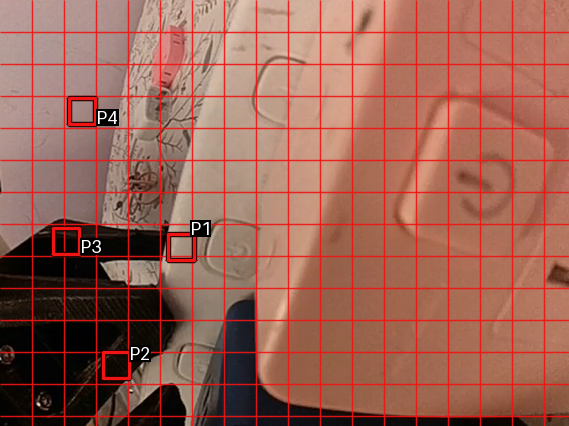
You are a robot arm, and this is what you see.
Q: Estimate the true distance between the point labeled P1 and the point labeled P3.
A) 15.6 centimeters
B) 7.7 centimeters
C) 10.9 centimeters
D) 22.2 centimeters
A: B)
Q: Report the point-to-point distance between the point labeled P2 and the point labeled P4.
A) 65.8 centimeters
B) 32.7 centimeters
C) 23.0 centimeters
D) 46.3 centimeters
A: A)
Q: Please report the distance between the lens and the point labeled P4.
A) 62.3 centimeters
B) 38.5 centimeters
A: A)
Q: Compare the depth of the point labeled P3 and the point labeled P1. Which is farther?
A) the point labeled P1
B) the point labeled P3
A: B)
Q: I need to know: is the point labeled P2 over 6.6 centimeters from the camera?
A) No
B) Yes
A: B)
